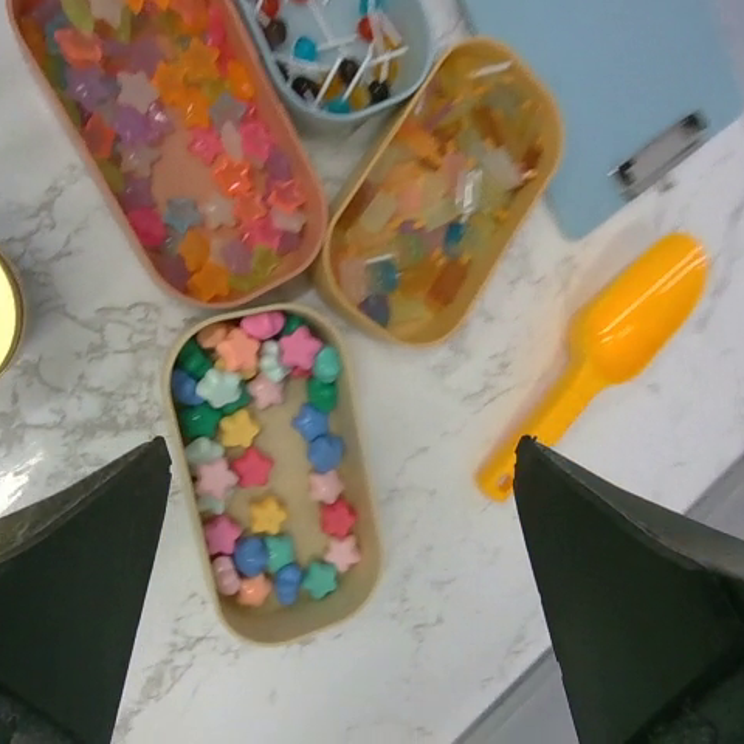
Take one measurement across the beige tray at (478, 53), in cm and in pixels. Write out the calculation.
Physical size ≈ 19.1 cm
Opposite edges: (358, 326), (522, 63)
Size in the image = √((522 - 358)² + (326 - 63)²) = 310 px
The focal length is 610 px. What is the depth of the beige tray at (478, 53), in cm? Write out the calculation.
Depth = focal length × physical size / size in the image = 610 × 19.1 / 310 = 37.6 cm
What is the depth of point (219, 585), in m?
0.35
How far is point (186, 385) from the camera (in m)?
0.33
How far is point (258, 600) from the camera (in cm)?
36.1
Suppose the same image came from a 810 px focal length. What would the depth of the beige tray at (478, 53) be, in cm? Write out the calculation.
Depth = focal length × physical size / size in the image = 810 × 19.1 / 310 = 49.9 cm
